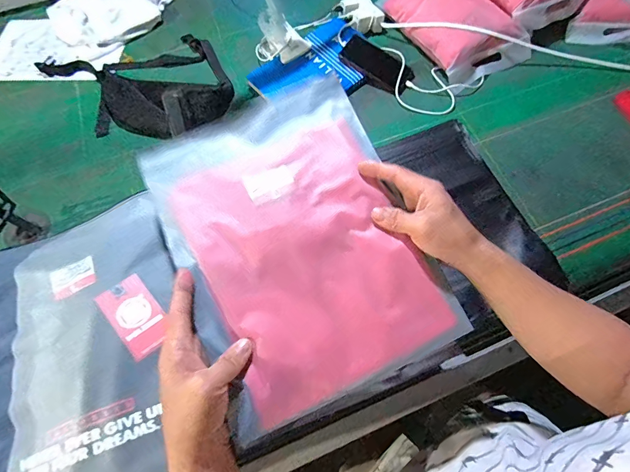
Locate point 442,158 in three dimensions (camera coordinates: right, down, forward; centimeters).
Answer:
(26.2, -15.7, 72.6)

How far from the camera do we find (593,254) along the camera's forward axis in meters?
0.659

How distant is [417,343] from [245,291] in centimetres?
18.7

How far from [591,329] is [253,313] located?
1.149 ft

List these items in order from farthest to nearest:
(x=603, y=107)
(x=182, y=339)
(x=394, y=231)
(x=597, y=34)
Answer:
(x=597, y=34)
(x=603, y=107)
(x=394, y=231)
(x=182, y=339)

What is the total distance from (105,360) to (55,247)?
0.169 meters

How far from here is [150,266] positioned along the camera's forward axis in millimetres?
448

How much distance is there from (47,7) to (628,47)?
55.85 inches

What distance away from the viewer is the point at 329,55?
2.712ft

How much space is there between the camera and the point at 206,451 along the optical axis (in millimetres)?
320

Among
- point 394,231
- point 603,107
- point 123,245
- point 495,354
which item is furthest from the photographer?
point 603,107

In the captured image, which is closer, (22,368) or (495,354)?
(22,368)

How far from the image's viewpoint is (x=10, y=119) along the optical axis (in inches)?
33.40

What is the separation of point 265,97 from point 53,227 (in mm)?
484

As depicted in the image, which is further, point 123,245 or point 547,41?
point 547,41

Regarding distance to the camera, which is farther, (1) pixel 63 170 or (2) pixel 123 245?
(1) pixel 63 170

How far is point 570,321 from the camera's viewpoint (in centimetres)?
37.2

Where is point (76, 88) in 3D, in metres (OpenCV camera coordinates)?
(-0.539, -0.337, 0.874)

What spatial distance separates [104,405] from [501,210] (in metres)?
0.642

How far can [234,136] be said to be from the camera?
0.450m

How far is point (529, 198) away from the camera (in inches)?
27.19

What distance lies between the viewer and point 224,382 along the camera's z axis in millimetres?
324

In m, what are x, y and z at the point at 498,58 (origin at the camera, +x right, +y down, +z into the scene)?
(0.418, -0.401, 0.798)
